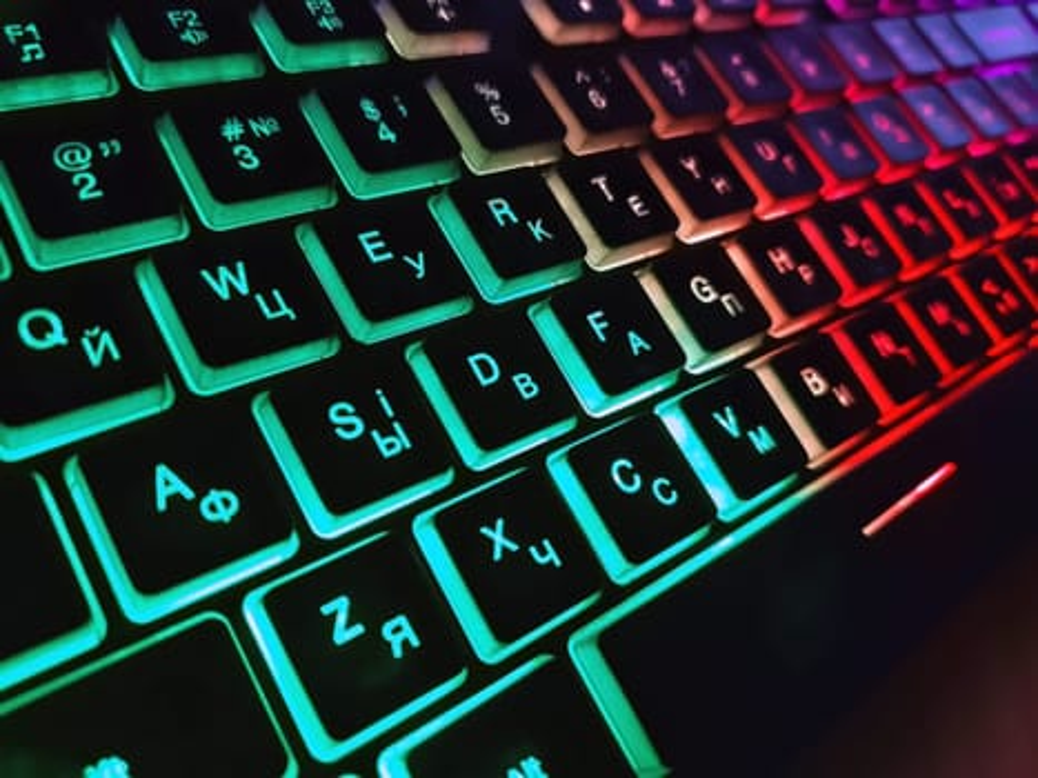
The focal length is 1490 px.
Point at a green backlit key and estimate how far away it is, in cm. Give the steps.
Pixel: (181, 510)
Edge pixels: (85, 523), (285, 494)
Span in pixels = √((285 − 85)² + (523 − 494)²) = 202 px
True span ≈ 1.5 cm
Depth = focal length × true span ÷ span in pixels = 1490 × 1.5 ÷ 202 = 11.1 cm
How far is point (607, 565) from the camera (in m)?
0.128
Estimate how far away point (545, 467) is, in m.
0.129
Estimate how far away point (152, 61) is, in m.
0.123
